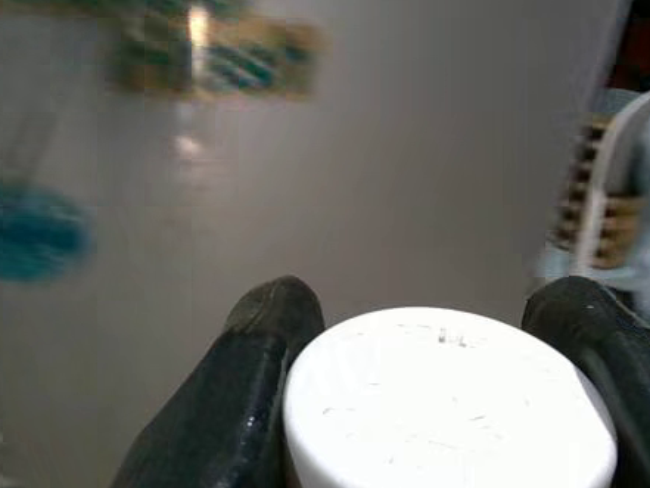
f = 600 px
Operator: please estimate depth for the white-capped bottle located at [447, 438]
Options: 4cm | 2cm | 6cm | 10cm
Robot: 6cm
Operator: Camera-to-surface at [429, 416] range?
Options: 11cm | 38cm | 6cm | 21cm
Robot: 6cm
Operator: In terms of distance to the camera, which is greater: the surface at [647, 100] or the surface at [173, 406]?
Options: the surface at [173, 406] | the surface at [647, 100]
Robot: the surface at [647, 100]
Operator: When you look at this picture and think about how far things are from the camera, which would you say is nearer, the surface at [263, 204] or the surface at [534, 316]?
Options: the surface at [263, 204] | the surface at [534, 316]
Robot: the surface at [534, 316]
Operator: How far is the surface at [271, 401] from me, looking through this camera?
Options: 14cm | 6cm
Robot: 6cm
